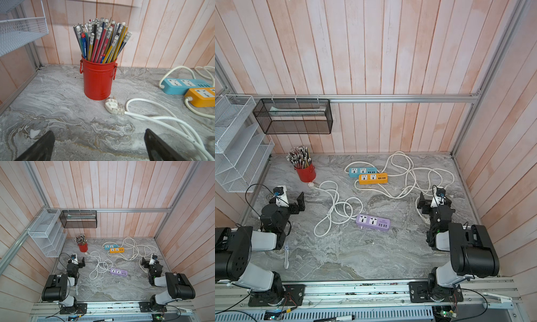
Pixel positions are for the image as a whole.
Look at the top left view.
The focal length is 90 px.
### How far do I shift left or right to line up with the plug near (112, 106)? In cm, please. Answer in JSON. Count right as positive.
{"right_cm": 3.3}

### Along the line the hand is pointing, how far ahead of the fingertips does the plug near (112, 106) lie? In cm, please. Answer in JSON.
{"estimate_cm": 12.0}

